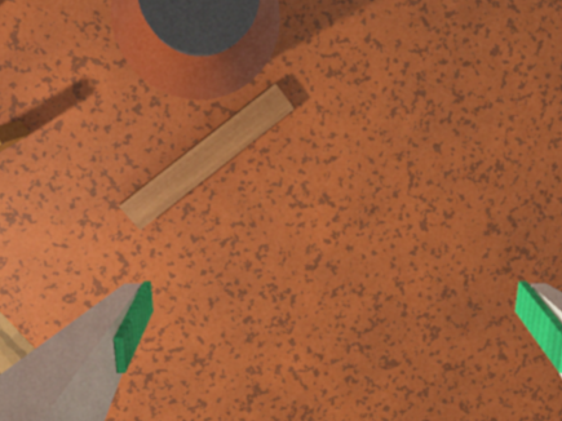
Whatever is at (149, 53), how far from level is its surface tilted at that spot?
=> 65°.
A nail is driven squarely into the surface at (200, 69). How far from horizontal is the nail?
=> 25°.
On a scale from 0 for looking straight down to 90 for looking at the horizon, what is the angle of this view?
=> 16°.
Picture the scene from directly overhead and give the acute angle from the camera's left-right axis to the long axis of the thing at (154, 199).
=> 38°.
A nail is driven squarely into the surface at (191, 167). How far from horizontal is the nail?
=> 90°.
